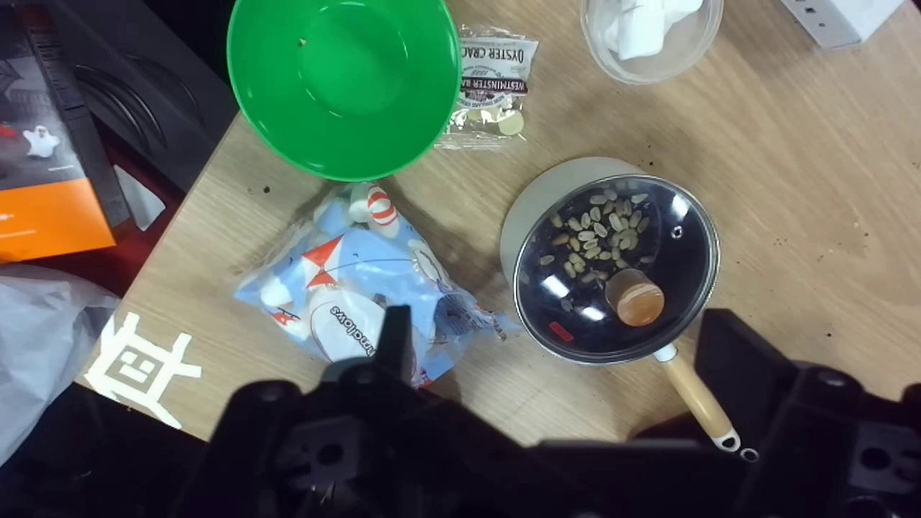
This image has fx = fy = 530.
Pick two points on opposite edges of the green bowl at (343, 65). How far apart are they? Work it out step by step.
Physical span ~ 15.4 cm
Edge pixels: (234, 90), (458, 90)
Apparent span = 458 - 234 = 224 px
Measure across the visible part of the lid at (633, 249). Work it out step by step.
Physical span ~ 16.9 cm
Edge pixels: (549, 349), (683, 190)
Apparent span = sqrt((683 - 549)**2 + (349 - 190)**2) = 208 px
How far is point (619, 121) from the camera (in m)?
0.466
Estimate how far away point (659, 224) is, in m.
0.500
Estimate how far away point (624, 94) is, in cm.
45.7
